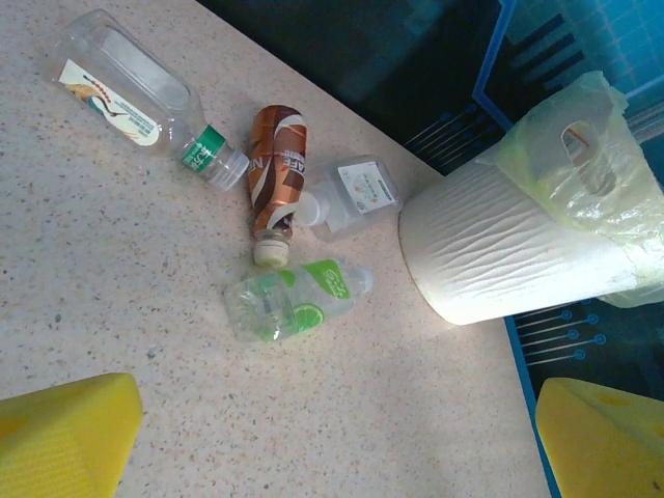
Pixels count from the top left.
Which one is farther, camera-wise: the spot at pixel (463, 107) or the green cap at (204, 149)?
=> The spot at pixel (463, 107) is farther.
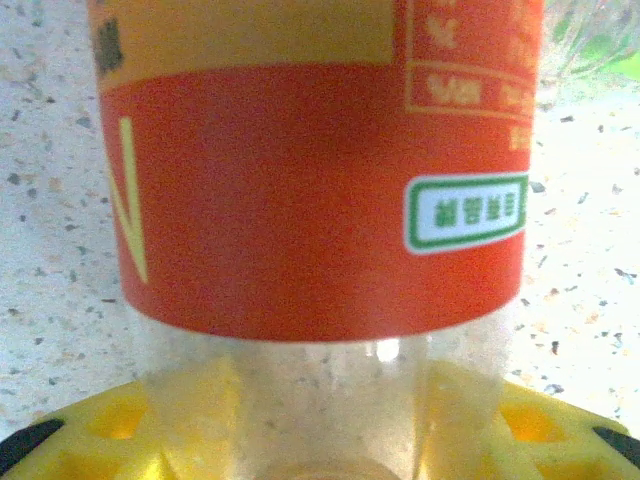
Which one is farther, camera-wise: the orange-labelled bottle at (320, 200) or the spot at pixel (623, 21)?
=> The spot at pixel (623, 21) is farther.
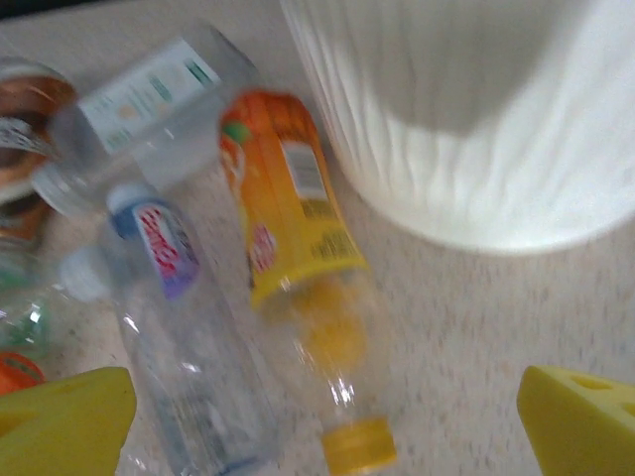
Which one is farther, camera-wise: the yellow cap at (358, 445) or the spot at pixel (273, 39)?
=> The spot at pixel (273, 39) is farther.
